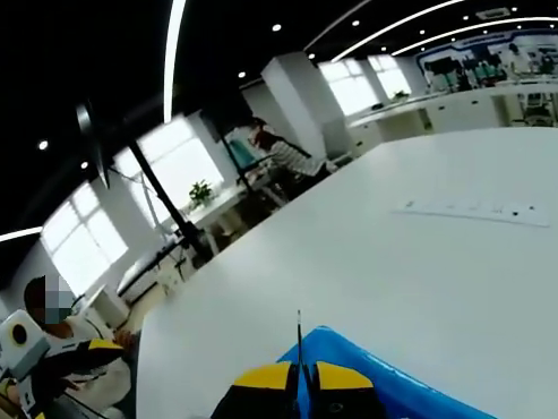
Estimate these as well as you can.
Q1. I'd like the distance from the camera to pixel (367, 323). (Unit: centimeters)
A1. 21

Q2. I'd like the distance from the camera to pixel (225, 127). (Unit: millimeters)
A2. 1709

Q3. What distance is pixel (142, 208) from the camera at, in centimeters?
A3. 374

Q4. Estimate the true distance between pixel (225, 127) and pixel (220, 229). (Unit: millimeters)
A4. 1651

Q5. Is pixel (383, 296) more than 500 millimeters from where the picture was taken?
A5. Nope

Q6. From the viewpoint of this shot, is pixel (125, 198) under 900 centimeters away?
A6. Yep

